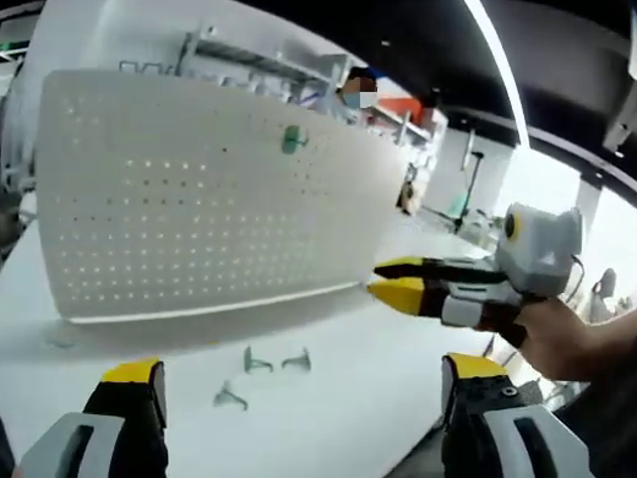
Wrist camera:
Which sits closer to the camera, the spot at pixel (x=271, y=395) or the spot at pixel (x=493, y=245), in this frame? Reply in plain English.
=> The spot at pixel (x=271, y=395).
The spot at pixel (x=324, y=47) and the spot at pixel (x=219, y=395): which of them is farther from the lens? Reply in plain English.
=> Looks like the spot at pixel (x=324, y=47).
How much larger is the depth of the spot at pixel (x=506, y=114) than that of the spot at pixel (x=376, y=447) (centimetres)? A rough figure will do. Reply in plain English.
=> The gap is 310 cm.
Range to the spot at pixel (x=161, y=129) (centimetres)? A rough figure will do. Reply in plain English.
=> Somewhere near 26 cm.
What is the direct line distance between the spot at pixel (x=161, y=129) and the spot at pixel (x=506, y=114) (centimetres)? A rough figure will do. Reply in plain English.
=> roughly 519 cm
Please estimate how far the spot at pixel (x=376, y=447) lies from the spot at pixel (x=219, y=395). [centimetres] A rough figure will do. Reply in plain English.
=> 22 cm or so.
What is the Euclidean distance between the spot at pixel (x=324, y=47) and the spot at pixel (x=271, y=395) (centimetres)? A rough figure will do. Reply in plain English.
=> My estimate is 360 cm.
